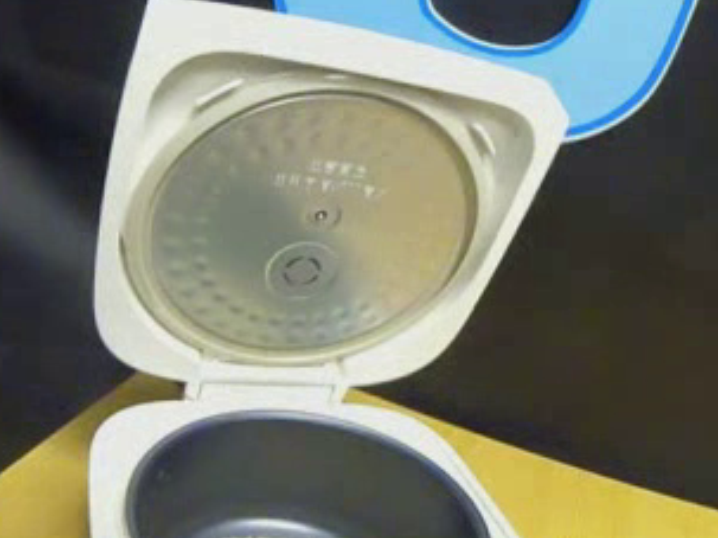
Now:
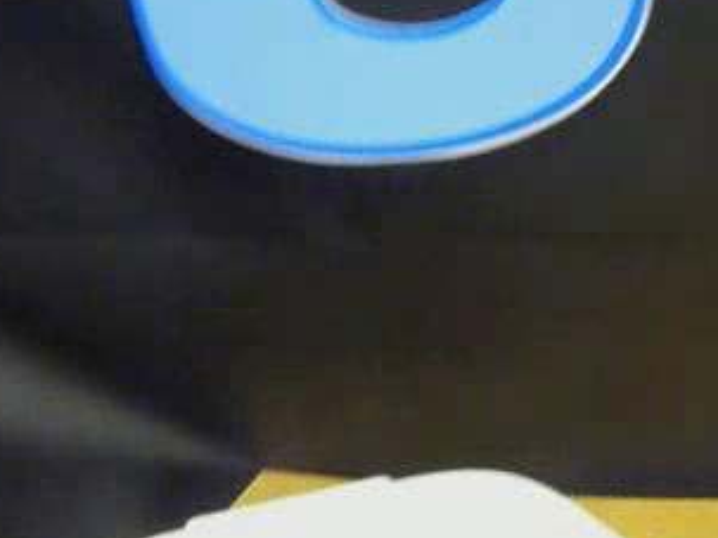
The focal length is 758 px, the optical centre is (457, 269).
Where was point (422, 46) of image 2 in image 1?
[481, 58]
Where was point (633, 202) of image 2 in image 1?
[580, 216]
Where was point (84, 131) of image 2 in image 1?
hidden
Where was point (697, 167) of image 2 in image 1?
[637, 207]
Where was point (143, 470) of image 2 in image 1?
hidden
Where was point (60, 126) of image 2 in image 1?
hidden
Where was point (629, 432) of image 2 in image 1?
[504, 383]
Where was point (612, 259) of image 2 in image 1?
[547, 251]
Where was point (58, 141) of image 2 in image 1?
hidden
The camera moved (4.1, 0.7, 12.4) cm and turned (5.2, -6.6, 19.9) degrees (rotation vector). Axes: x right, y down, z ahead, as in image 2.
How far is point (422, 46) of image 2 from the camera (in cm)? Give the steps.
Same point in image 1: (481, 58)
Lens distortion: too large to triangulate
Estimated depth ≈ 37.0 cm
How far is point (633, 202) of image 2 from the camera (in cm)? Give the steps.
Same point in image 1: (580, 216)
Lens distortion: too large to triangulate
Estimated depth ≈ 40.4 cm
